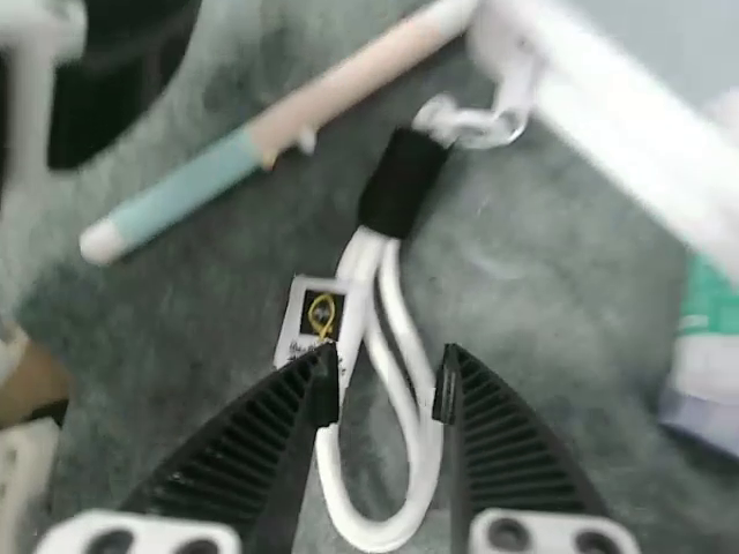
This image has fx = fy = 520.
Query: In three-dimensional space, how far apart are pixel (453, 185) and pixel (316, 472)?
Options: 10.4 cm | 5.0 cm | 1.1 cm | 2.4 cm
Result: 10.4 cm
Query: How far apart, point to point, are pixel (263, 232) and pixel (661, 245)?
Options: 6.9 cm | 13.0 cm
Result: 13.0 cm
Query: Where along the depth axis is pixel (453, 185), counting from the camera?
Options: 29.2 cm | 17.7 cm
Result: 17.7 cm
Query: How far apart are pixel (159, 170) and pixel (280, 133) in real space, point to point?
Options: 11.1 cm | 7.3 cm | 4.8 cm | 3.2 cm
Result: 4.8 cm
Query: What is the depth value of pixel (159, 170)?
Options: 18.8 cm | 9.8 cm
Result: 18.8 cm
